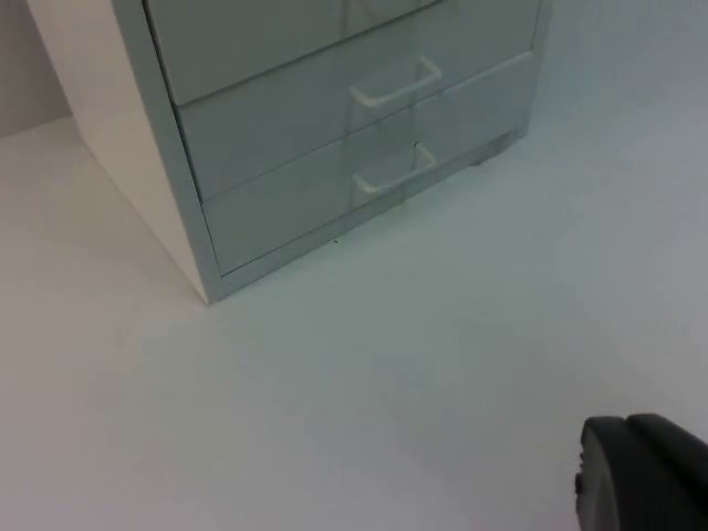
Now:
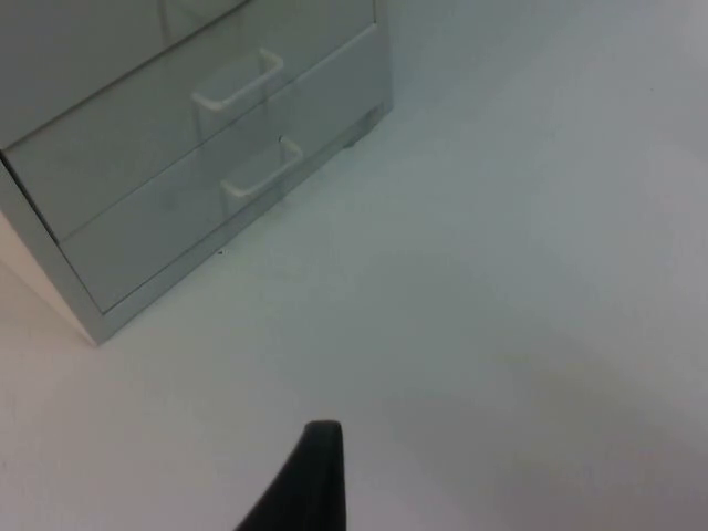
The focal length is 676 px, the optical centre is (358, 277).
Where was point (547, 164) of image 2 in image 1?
[676, 220]
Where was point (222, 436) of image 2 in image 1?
[311, 414]
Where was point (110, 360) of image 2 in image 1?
[218, 320]
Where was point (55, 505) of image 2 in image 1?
[148, 442]
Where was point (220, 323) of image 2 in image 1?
[325, 308]
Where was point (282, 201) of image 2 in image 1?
[402, 205]
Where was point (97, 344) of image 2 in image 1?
[209, 303]
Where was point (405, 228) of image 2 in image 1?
[520, 254]
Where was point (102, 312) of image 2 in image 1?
[221, 274]
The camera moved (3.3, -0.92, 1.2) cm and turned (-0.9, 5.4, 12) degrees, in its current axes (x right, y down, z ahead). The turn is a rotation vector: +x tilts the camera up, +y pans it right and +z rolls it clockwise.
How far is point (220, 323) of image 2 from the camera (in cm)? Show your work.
Match in image 1: (325, 308)
Lens distortion: small
Without the rotation = (325, 308) rotated by (0.9, -5.4, -12) degrees = (267, 311)
Disparity in x = 267 - 220 = 47 px
Pixels from centre = 267 - 358 = -91 px
Depth = (focal length · move right - pixels from centre · move ahead) / disparity = (676 · 3.3 - (-91) · 1.2) / 47 = (2230.8 - (-109.2)) / 47 = 2340 / 47 = 49.8 cm
